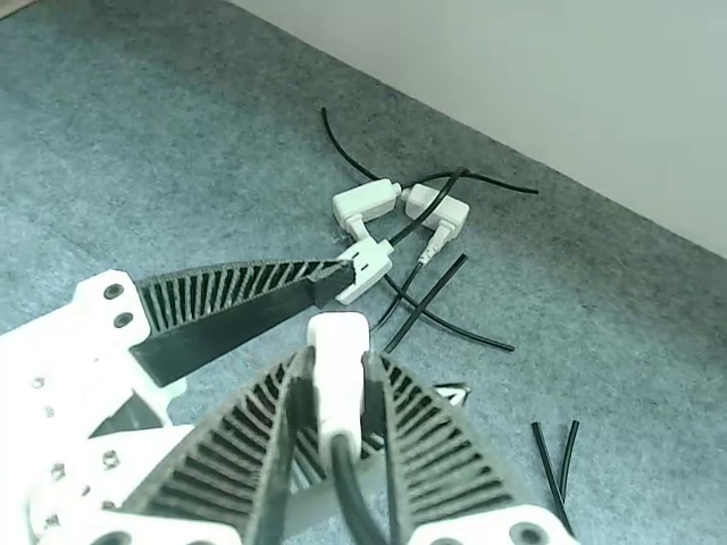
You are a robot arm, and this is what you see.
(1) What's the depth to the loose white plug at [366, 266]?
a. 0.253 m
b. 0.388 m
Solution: b
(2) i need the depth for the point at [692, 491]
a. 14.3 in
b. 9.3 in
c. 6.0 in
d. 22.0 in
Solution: a
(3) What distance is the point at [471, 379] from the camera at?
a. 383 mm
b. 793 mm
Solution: a
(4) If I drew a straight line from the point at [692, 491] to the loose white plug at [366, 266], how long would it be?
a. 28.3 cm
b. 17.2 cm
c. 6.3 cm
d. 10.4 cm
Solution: a
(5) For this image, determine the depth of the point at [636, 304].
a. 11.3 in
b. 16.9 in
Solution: b
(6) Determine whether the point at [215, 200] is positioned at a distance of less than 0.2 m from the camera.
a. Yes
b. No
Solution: b
